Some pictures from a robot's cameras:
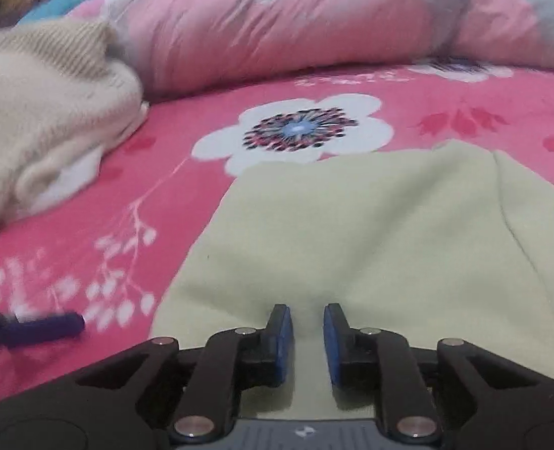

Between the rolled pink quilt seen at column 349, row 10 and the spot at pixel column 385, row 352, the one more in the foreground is the spot at pixel column 385, row 352.
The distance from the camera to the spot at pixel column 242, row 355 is 95 millimetres.
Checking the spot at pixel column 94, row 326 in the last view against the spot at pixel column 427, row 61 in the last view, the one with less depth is the spot at pixel column 94, row 326 in the last view.
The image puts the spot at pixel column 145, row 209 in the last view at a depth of 365 millimetres.
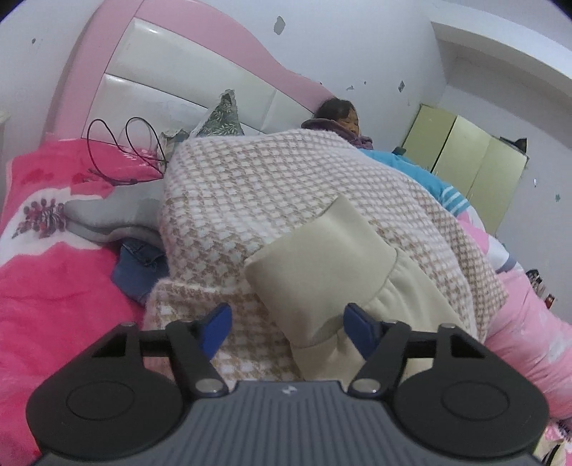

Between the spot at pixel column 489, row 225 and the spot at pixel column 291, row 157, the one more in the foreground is the spot at pixel column 291, row 157.
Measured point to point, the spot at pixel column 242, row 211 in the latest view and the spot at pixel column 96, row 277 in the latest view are 197 millimetres apart.
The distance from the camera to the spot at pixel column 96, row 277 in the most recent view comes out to 249 millimetres.
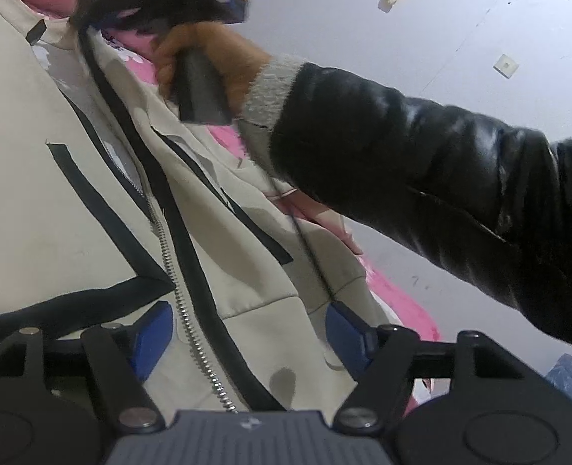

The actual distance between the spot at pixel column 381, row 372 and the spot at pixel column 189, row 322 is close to 110 millimetres.
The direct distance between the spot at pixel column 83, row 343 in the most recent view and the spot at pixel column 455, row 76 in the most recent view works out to 1550 millimetres.
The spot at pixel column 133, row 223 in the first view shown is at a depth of 344 millimetres.
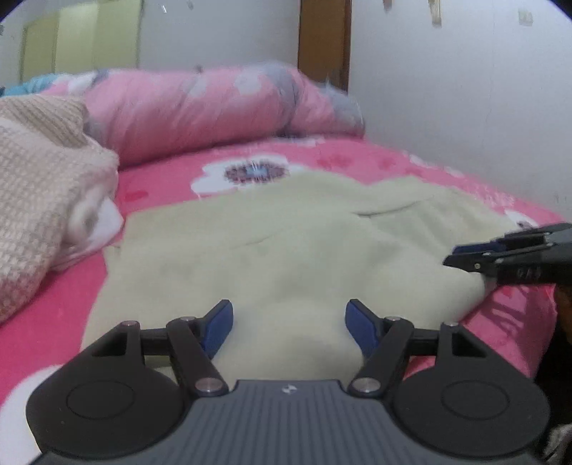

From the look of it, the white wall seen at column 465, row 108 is 1104 millimetres from the camera.
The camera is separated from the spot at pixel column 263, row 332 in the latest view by 131 millimetres.
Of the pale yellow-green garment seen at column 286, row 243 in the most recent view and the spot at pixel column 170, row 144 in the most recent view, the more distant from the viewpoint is the spot at pixel column 170, row 144 in the most recent view.
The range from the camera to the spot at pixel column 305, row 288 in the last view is 158 millimetres.
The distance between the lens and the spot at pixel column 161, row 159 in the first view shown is 466 millimetres.
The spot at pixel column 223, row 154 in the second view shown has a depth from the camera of 266 millimetres.
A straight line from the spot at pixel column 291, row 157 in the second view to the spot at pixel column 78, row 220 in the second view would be 306 millimetres long.
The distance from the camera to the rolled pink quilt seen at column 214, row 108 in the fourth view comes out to 606 millimetres.
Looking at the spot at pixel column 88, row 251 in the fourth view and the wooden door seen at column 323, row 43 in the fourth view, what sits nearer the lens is the spot at pixel column 88, row 251 in the fourth view.
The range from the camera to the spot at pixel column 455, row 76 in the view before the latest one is 1283 millimetres.
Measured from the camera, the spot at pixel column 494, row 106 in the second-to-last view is 1222 millimetres away.
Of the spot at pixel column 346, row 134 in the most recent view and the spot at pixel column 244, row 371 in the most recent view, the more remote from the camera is the spot at pixel column 346, row 134 in the most recent view.
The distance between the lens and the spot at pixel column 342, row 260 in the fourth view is 177 millimetres.
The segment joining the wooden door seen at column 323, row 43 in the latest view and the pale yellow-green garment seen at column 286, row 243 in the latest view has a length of 2579 millimetres.
